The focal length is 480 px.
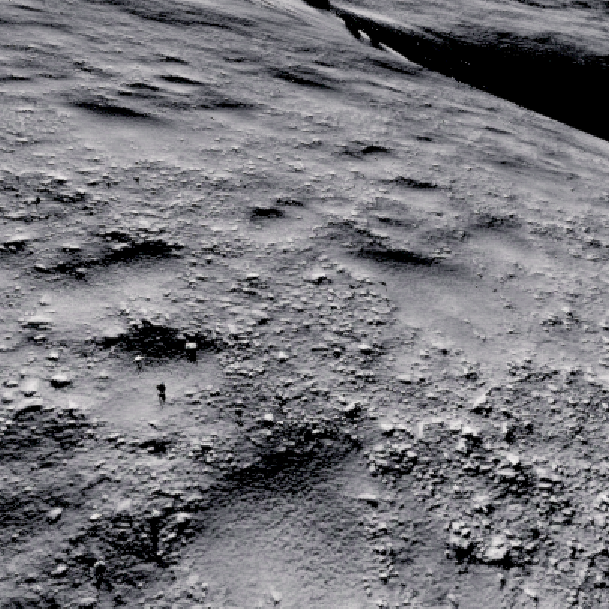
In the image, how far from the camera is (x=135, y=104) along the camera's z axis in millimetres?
6286

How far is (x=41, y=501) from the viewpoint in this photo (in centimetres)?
234

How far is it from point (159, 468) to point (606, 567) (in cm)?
239

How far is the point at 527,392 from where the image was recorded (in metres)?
3.47

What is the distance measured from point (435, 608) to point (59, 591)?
162 cm

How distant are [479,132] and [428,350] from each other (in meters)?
6.49

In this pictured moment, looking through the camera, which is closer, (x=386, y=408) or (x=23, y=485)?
(x=23, y=485)

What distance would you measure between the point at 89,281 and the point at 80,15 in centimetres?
846

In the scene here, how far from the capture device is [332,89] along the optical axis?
29.0ft

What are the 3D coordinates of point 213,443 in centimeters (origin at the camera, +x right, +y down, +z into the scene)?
(-48, 75, 271)

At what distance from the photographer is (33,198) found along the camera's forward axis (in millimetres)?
4174

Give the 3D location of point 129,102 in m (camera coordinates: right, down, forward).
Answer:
(-2.29, -2.68, 6.28)

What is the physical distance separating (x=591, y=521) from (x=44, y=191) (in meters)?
4.77

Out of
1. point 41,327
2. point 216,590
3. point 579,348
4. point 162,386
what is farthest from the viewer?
point 579,348

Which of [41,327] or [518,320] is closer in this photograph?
[41,327]

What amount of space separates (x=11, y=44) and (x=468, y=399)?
811cm

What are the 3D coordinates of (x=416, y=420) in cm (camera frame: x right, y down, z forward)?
(72, 73, 308)

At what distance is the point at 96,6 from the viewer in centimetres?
1015

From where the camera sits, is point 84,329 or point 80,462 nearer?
point 80,462

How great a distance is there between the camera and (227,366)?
314cm

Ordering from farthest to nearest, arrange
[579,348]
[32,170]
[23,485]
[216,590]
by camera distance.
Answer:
[32,170] > [579,348] > [23,485] > [216,590]

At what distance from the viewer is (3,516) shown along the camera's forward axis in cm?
226

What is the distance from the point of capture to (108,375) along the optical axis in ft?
9.61
